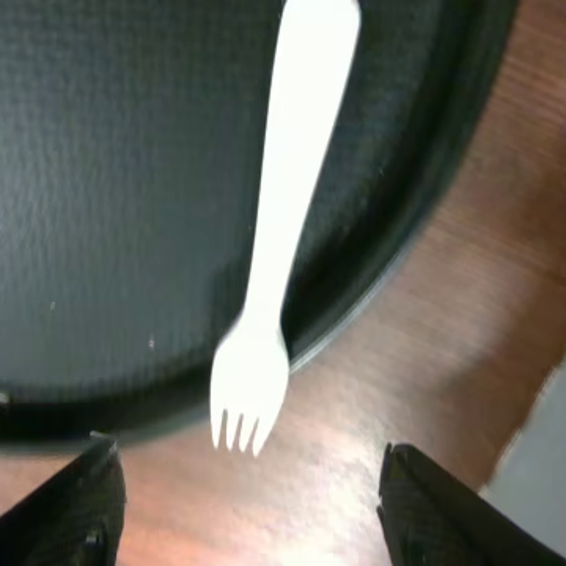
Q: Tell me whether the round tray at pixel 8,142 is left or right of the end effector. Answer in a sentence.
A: Aligning the TCP with the round tray at pixel 8,142 requires a shift to the left.
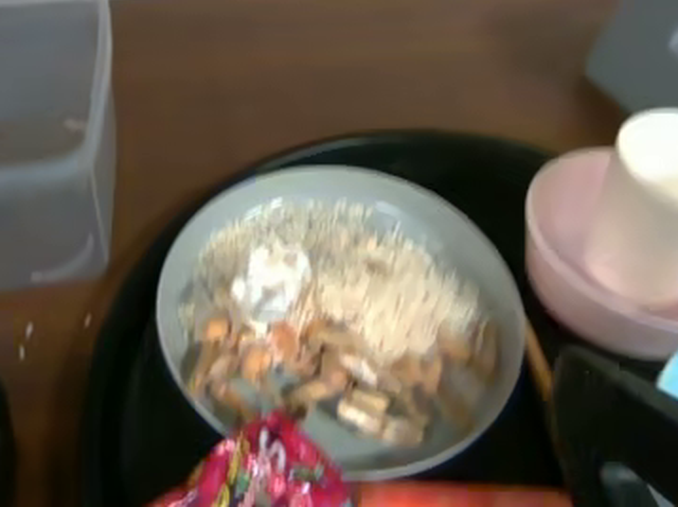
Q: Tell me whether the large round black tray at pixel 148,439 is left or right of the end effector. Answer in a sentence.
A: Aligning the TCP with the large round black tray at pixel 148,439 requires a shift to the left.
